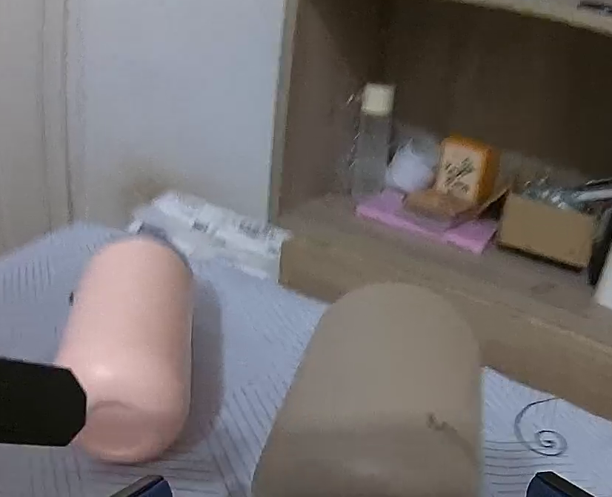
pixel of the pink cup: [132, 351]
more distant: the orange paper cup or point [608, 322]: no orange paper cup visible
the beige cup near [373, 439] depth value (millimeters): 144
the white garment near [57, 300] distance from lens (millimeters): not found
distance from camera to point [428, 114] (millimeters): 822
